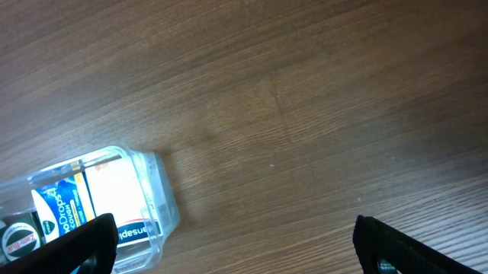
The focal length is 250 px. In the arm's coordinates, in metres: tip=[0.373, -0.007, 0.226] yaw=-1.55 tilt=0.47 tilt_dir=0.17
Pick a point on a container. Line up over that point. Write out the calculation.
Container: pixel (153, 205)
Where the gripper would land: (256, 167)
Error right in the picture ≈ -0.125 m
Error up in the picture ≈ -0.044 m
Picture right, in the arm's axes = (cos(yaw), sin(yaw)) = (cos(-1.55), sin(-1.55)) = (0.021, -1.000)
Picture up, in the arm's axes = (-sin(yaw), cos(yaw)) = (1.000, 0.021)
Move = error right × picture right + error up × picture up = -0.125 × (0.021, -1.000) + (-0.044) × (1.000, 0.021) = (-0.047, 0.124) m
Goal = tip + move = (0.373, -0.007) + (-0.047, 0.124) = (0.326, 0.117) m
Length of the move = √((-0.047)² + 0.124²) = 0.133 m
Lined up before moving (within 0.02 m)? 0.133 ≥ 0.02, so no
